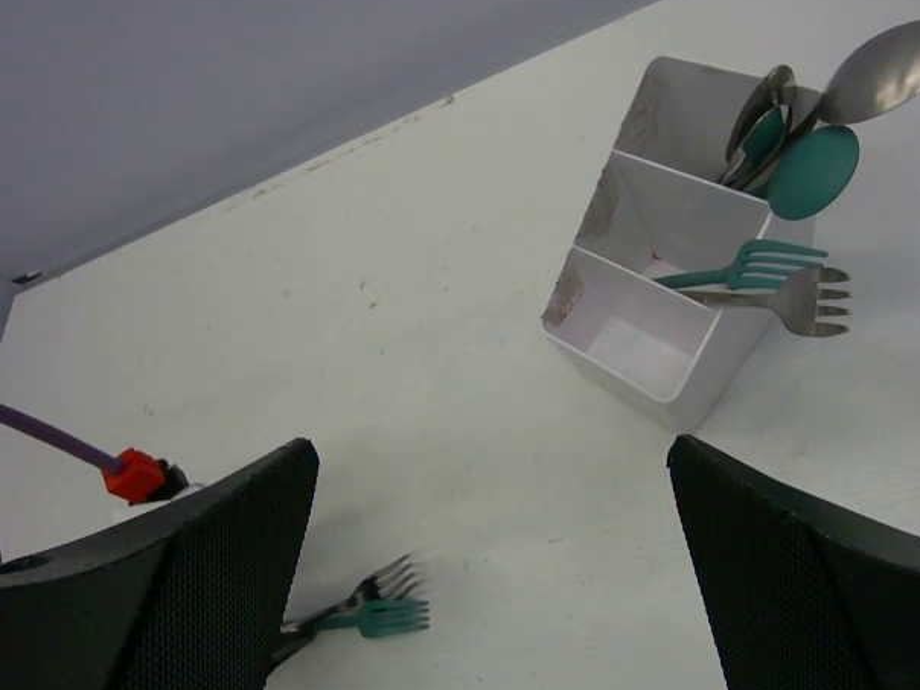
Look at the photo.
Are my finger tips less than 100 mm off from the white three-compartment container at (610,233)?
no
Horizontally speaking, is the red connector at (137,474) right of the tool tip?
no
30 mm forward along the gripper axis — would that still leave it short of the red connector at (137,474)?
yes
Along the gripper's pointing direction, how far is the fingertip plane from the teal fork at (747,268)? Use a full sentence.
For the fingertips to be even with the teal fork at (747,268), the arm must advance 12 cm.
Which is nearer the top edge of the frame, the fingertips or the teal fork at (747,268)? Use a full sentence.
The teal fork at (747,268) is closer to the top edge than the fingertips.
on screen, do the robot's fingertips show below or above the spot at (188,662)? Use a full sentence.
The robot's fingertips appear above the spot at (188,662) in the camera image.
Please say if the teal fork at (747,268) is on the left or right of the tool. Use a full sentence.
The side of the gripper that the teal fork at (747,268) is on is the right.
